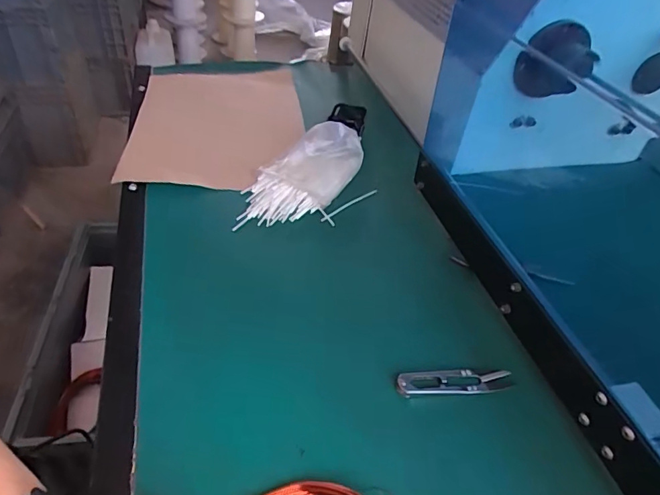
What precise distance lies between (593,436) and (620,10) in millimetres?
492

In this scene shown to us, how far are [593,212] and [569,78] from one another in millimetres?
172

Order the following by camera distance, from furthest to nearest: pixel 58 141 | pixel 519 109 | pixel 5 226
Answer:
pixel 58 141 → pixel 5 226 → pixel 519 109

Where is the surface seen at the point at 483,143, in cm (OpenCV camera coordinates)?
(21.3, -14.6, 67.5)

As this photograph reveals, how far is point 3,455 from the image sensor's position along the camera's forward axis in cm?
27.5

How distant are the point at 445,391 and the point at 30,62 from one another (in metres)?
1.81

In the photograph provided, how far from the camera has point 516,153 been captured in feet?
2.29

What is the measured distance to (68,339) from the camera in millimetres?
1057

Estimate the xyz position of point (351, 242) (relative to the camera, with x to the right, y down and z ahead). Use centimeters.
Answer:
(2.5, -0.7, 56.5)

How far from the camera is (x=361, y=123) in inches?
28.79

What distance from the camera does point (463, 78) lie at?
612 mm

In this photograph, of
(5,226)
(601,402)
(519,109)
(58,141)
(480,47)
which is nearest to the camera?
(601,402)

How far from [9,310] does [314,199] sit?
1.24m

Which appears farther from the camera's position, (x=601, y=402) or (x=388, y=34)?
(x=388, y=34)

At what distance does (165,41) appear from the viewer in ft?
7.74

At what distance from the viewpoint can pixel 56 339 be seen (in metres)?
1.01

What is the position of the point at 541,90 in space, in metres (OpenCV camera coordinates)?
(0.258, -0.193, 0.598)

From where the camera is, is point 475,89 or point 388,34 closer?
point 475,89

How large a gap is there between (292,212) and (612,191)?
0.42 m

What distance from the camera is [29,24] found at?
4.883 ft

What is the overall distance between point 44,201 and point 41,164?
0.20 meters

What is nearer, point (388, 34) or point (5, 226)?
point (388, 34)

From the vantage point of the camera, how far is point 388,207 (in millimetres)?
600
